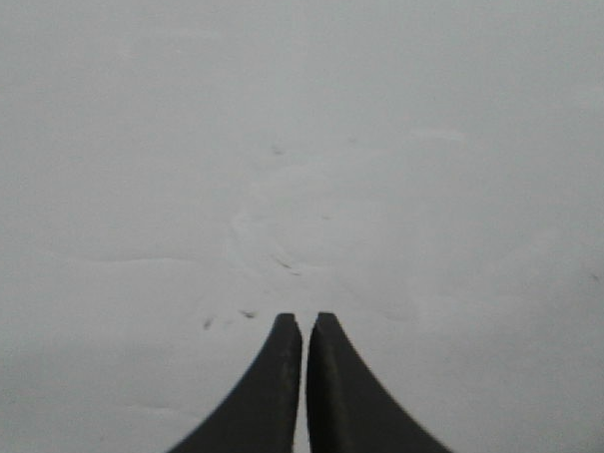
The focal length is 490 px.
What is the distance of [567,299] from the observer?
252 millimetres

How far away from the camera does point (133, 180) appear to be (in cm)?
18.9

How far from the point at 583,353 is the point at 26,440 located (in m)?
0.273

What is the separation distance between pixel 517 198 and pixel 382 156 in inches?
2.75

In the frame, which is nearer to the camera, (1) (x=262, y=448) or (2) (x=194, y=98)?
(1) (x=262, y=448)

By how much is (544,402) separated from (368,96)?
7.75 inches

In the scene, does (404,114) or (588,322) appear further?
(588,322)

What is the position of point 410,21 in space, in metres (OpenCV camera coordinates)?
(0.044, -0.082, 0.196)

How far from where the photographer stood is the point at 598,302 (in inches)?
10.14

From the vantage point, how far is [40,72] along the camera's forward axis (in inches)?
6.87

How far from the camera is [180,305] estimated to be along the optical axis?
20.8 cm

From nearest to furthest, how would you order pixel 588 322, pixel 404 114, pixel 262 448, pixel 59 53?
pixel 262 448, pixel 59 53, pixel 404 114, pixel 588 322

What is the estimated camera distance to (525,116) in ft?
0.701

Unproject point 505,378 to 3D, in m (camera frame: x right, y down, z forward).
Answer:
(0.106, 0.079, 0.260)

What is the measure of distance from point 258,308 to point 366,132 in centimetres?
8.9

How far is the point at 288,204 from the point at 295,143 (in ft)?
0.083

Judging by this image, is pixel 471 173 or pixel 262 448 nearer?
pixel 262 448

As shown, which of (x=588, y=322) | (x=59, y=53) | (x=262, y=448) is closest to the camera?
(x=262, y=448)

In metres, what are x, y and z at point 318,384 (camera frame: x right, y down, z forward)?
(0.003, 0.030, 0.094)

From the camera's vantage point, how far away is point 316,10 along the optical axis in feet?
0.616

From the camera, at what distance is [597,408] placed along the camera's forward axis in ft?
0.935

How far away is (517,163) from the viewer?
220 mm

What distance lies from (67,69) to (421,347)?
0.194 meters
